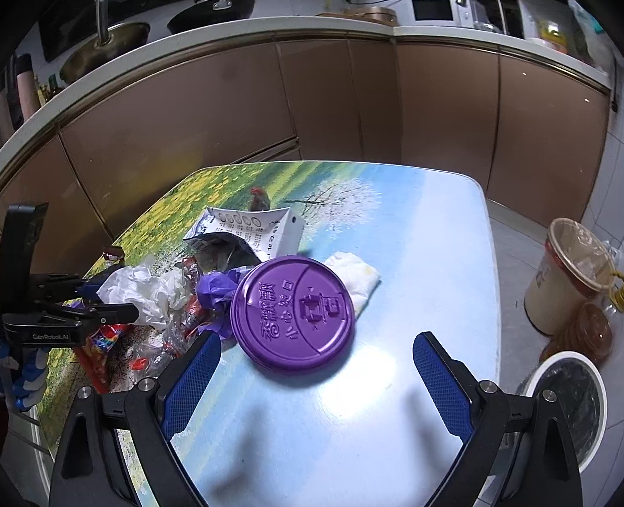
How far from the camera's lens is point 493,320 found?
14.8cm

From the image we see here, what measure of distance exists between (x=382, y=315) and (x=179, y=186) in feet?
1.636

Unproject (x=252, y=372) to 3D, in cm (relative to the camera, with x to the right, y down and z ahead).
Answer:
(-4.3, 8.4, 15.9)

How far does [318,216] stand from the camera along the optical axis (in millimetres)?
282

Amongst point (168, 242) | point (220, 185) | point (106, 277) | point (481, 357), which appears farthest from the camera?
point (220, 185)

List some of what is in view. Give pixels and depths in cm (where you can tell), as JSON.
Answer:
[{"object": "purple lid", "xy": [293, 314], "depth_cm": 15.0}, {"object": "lined bin", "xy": [569, 397]}, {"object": "white bucket", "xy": [564, 272]}, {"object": "oil bottle", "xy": [593, 328]}, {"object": "white tissue", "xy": [358, 272], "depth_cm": 19.2}]

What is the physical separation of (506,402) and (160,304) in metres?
0.257

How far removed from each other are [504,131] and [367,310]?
95.3 cm

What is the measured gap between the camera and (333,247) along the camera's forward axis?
0.783 feet

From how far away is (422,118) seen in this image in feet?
2.890

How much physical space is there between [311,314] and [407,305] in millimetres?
77

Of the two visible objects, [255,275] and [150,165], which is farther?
[150,165]

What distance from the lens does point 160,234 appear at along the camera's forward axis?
13.34 inches

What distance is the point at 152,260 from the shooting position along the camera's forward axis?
288 millimetres

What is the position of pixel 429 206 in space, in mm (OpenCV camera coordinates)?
(135, -55, 261)

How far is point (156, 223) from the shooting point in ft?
1.218

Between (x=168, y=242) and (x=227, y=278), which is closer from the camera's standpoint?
(x=227, y=278)

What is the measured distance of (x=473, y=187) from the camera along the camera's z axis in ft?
0.902
